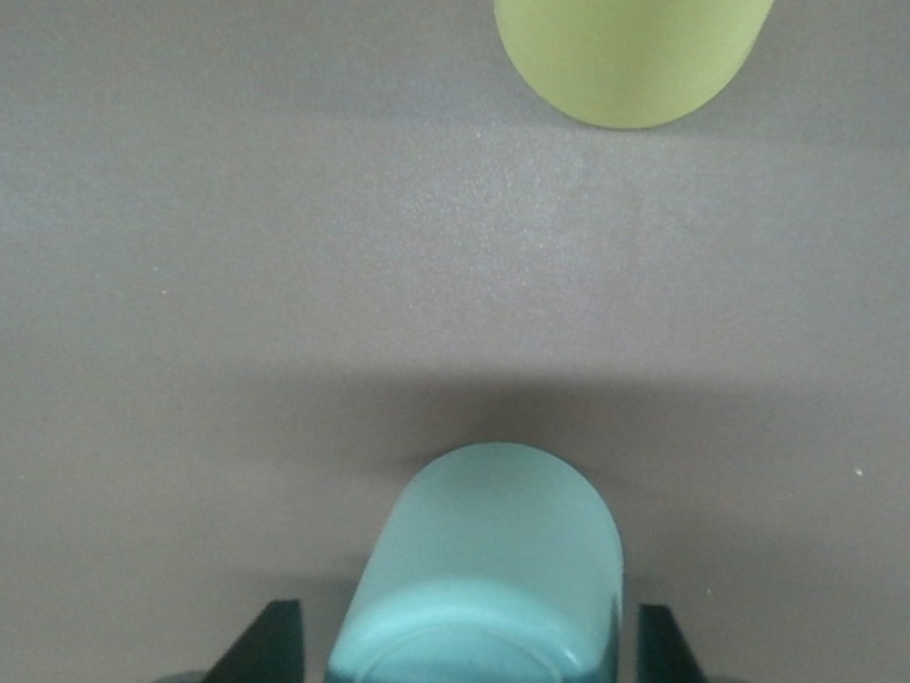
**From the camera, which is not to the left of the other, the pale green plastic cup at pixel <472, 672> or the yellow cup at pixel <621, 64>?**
The yellow cup

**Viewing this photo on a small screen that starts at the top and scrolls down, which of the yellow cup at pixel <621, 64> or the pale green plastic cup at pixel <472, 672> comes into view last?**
The pale green plastic cup

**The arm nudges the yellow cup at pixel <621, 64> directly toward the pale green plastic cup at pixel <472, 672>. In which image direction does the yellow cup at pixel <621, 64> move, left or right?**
Left

